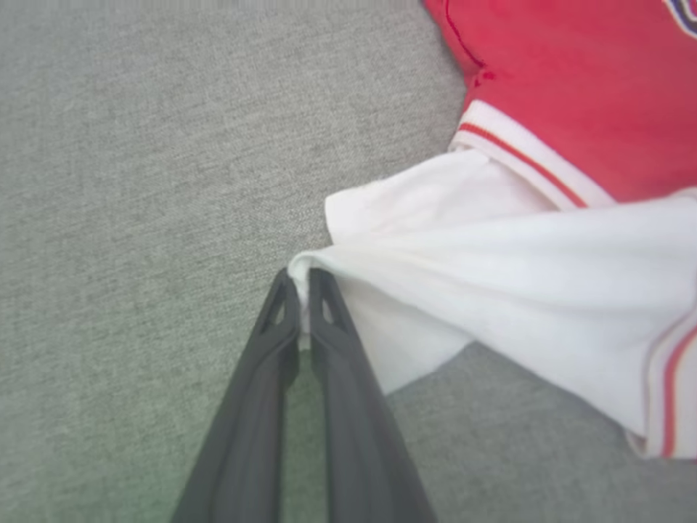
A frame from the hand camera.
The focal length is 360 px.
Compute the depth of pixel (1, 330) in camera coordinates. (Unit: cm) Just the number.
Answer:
10.6
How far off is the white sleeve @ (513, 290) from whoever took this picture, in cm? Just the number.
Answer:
10.1
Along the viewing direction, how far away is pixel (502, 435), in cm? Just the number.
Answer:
9.9
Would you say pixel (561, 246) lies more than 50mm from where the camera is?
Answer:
Yes
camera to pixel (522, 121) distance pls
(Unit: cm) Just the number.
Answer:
11.6
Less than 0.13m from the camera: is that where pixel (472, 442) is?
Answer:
Yes
